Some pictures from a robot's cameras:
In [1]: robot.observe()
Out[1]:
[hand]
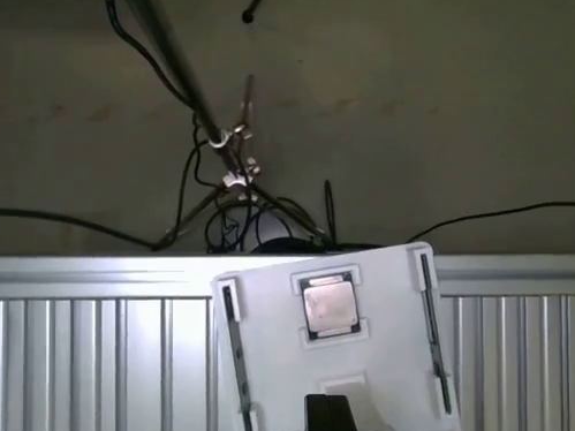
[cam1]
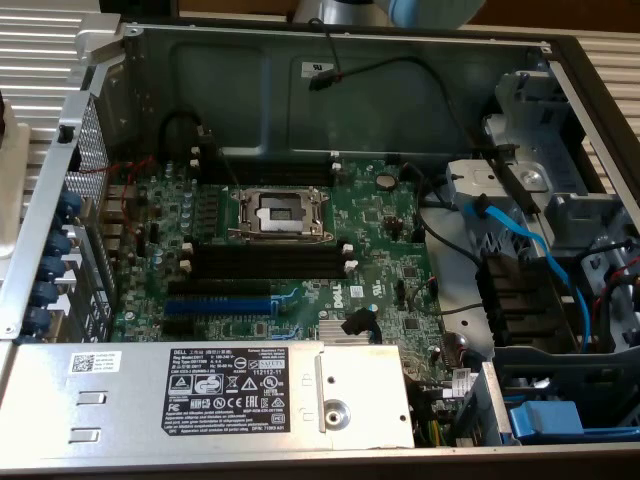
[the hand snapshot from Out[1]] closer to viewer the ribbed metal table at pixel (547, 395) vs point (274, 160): the ribbed metal table at pixel (547, 395)
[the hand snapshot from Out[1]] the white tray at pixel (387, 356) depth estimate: 0.4 metres
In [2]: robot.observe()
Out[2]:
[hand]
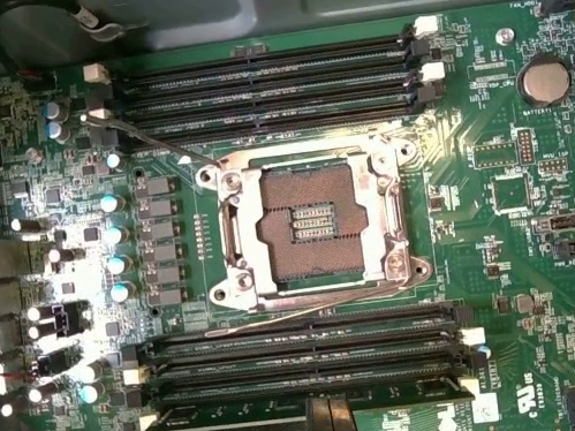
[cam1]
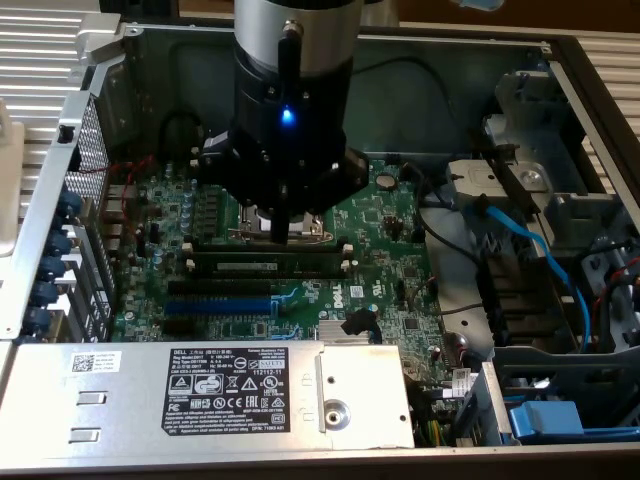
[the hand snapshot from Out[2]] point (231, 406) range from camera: 0.2 metres
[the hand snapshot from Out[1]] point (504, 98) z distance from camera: 1.3 metres
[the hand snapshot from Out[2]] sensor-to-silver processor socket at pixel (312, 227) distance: 0.2 metres
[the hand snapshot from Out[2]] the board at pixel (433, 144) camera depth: 0.2 metres
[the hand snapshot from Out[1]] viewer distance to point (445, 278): 0.4 metres
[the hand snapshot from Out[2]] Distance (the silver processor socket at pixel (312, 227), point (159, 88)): 0.1 metres
